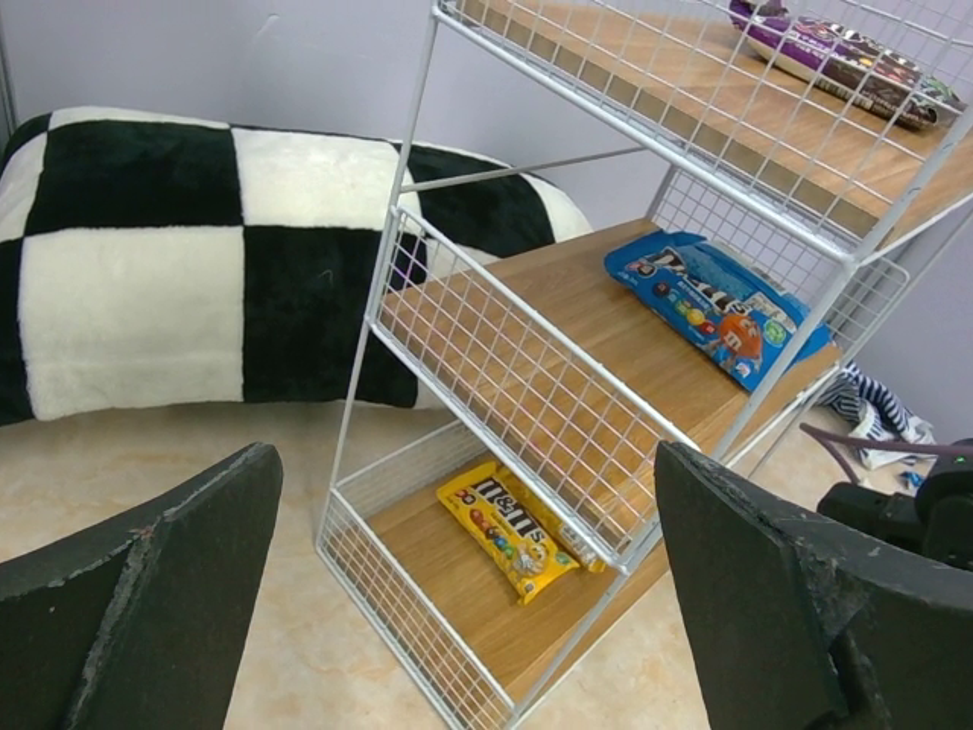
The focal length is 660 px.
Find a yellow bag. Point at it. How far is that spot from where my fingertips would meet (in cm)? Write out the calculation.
Where the fingertips would meet: pixel (466, 451), depth ≈ 14.9 cm
Yellow bag: pixel (476, 498), depth ≈ 57.6 cm
Forward = object depth - fingertip depth = 57.6 - 14.9 = 42.7 cm
Right of the fingertips ≈ 0.9 cm
Down from the fingertips ≈ 9.7 cm
Straight-line distance = √(forward² + right² + down²) = √(42.7² + 0.9² + 9.7²) = 43.8 cm
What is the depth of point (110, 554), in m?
0.083
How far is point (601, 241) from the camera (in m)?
0.501
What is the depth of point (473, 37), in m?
0.267
